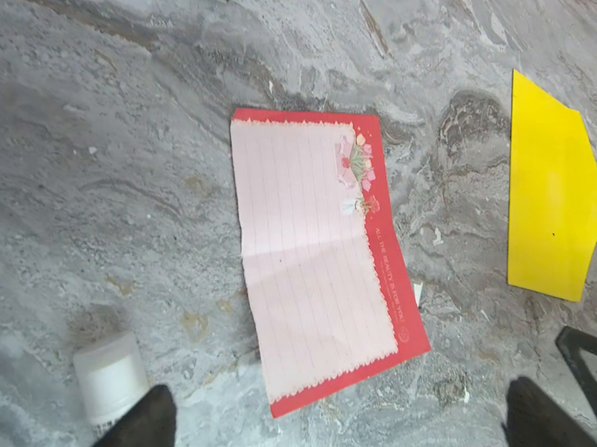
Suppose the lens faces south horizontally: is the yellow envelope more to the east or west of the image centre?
West
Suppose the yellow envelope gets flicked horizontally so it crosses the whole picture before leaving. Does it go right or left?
Left
